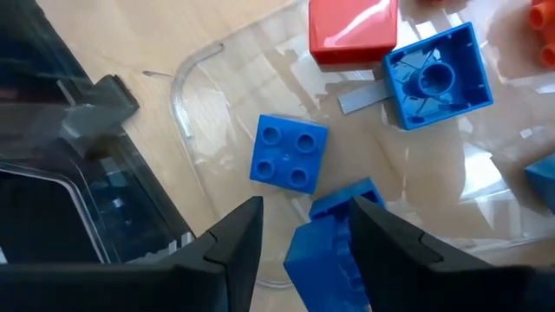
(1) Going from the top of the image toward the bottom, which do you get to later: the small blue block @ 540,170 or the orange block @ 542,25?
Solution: the small blue block
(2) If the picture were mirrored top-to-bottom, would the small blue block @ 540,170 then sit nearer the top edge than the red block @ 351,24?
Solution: yes
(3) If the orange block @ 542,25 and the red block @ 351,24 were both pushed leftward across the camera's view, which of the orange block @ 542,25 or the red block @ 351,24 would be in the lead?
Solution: the red block
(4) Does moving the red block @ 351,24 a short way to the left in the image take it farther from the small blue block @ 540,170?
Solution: yes
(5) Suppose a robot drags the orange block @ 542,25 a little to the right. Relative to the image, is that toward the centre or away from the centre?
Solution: away from the centre
